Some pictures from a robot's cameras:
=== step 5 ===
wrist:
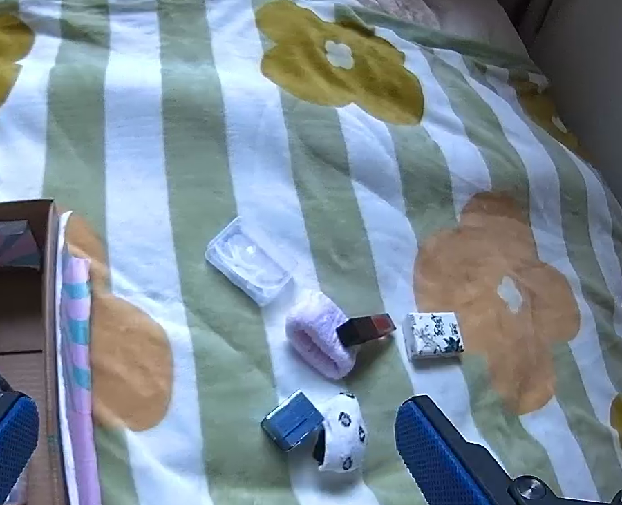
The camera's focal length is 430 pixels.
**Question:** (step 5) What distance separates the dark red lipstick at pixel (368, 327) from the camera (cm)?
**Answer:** approx. 37.5 centimeters

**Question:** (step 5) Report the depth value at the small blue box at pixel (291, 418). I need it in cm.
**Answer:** approx. 31.0 centimeters

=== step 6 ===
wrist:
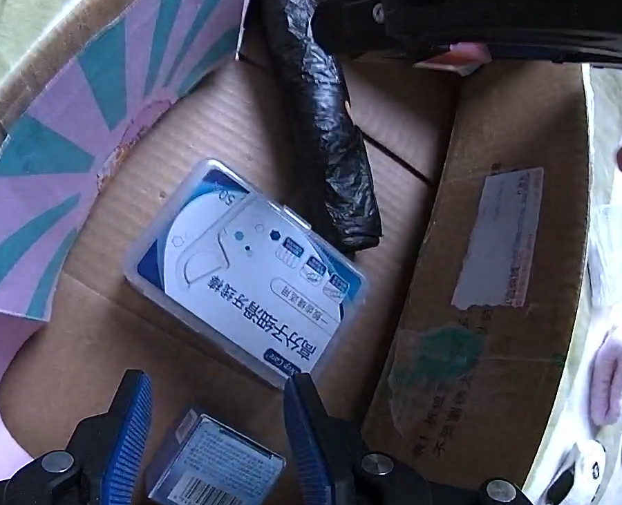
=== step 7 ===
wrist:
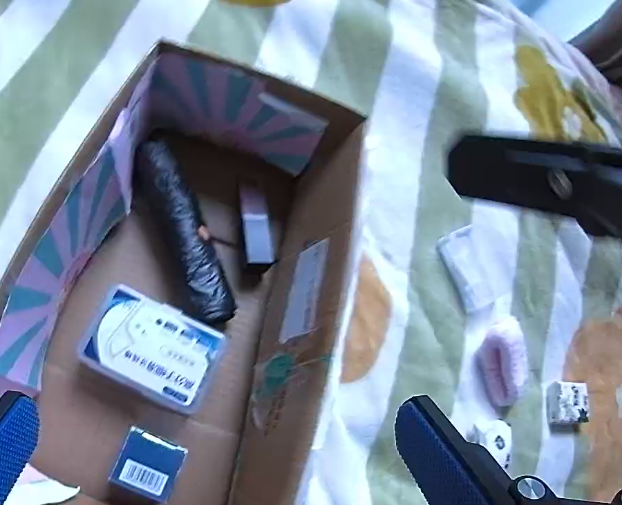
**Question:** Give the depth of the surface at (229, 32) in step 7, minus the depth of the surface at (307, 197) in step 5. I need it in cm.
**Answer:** -7.4 centimeters

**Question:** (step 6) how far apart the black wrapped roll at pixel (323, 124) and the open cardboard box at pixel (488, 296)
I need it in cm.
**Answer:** approx. 10.6 centimeters

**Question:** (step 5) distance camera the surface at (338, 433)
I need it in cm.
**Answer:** approx. 32.3 centimeters

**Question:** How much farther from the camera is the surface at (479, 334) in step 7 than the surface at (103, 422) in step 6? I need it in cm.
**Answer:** 28.9 centimeters

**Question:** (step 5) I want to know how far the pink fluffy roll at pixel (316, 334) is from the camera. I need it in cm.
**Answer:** approx. 37.2 centimeters

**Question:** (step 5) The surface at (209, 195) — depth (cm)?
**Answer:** approx. 42.9 centimeters

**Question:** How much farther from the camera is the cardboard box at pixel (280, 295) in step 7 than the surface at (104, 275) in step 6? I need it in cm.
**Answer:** 13.4 centimeters

